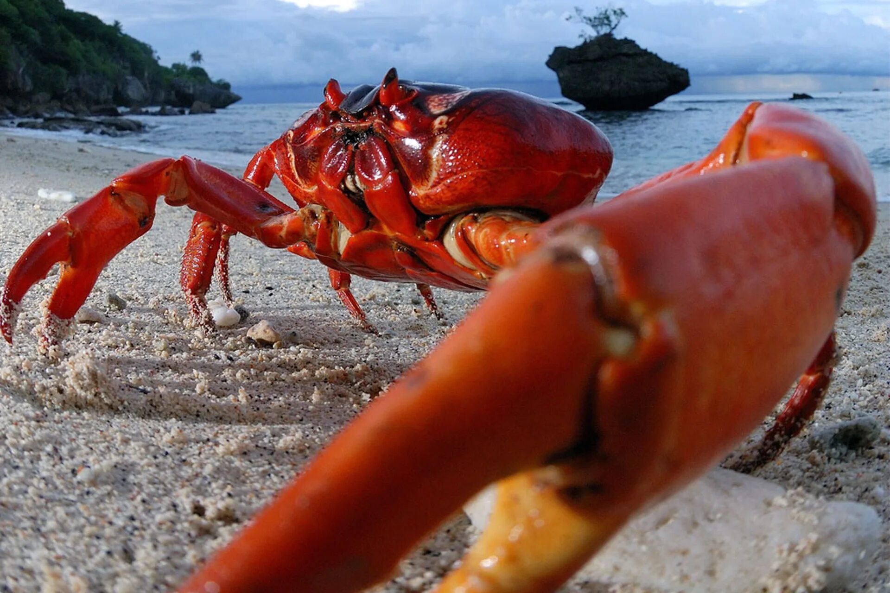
Estimate the actual length of the small pebble at x=847, y=436.
-> 2 cm.
